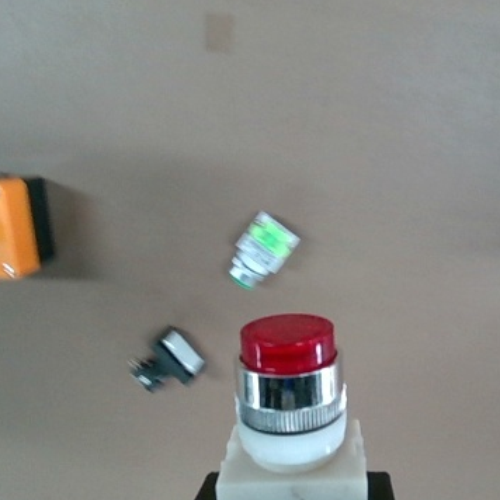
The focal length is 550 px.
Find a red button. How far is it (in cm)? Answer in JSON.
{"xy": [283, 343], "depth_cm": 12.4}
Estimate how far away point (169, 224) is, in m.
0.490
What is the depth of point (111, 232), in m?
0.493
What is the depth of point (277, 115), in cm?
46.1
